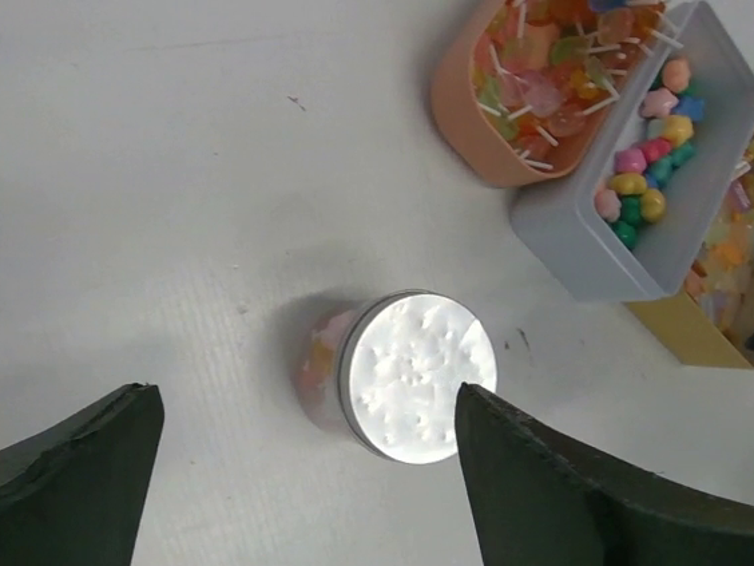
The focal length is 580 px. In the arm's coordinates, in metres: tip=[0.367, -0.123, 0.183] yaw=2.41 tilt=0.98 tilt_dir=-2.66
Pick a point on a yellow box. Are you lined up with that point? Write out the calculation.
Yellow box: at (702, 347)
Spot straight below the gripper: (159, 367)
Error right in the picture ~ 0.396 m
Error up in the picture ~ 0.010 m
Picture right, in the arm's axes = (cos(yaw), sin(yaw)) = (cos(2.41), sin(2.41)) = (-0.744, 0.668)
Picture up, in the arm's axes = (-sin(yaw), cos(yaw)) = (-0.668, -0.744)
Move = error right * picture right + error up * picture up = 0.396 * (-0.744, 0.668) + 0.010 * (-0.668, -0.744) = (-0.301, 0.257) m
New position = tip + move = (0.367, -0.123) + (-0.301, 0.257) = (0.066, 0.134) m
Distance to move = sqrt((-0.301)**2 + 0.257**2) = 0.396 m
Lined up (within 0.02 m)? 0.396 >= 0.02, so no
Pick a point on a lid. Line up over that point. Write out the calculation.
Lid: at (419, 347)
Spot straight below the gripper: (159, 367)
Error right in the picture ~ 0.105 m
Error up in the picture ~ 0.011 m
Picture right, in the arm's axes = (cos(yaw), sin(yaw)) = (cos(2.41), sin(2.41)) = (-0.744, 0.668)
Picture up, in the arm's axes = (-sin(yaw), cos(yaw)) = (-0.668, -0.744)
Move = error right * picture right + error up * picture up = 0.105 * (-0.744, 0.668) + 0.011 * (-0.668, -0.744) = (-0.085, 0.062) m
New position = tip + move = (0.367, -0.123) + (-0.085, 0.062) = (0.282, -0.061) m
Distance to move = sqrt((-0.085)**2 + 0.062**2) = 0.105 m
Lined up before the move (within 0.02 m)? 0.105 >= 0.02, so no
